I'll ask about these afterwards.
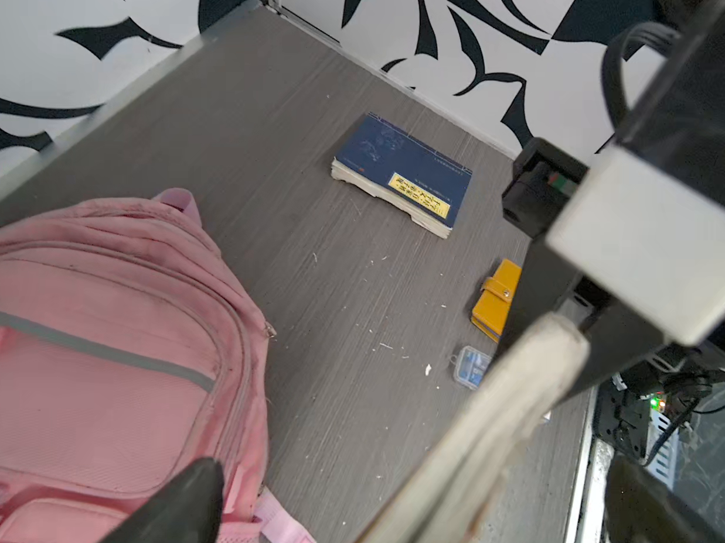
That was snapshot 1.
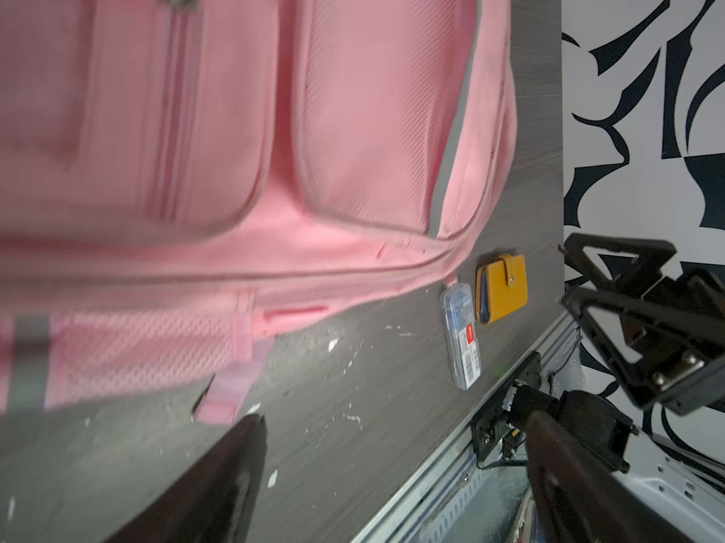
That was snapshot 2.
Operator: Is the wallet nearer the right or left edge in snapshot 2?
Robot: Right
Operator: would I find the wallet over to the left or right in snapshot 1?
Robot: Right
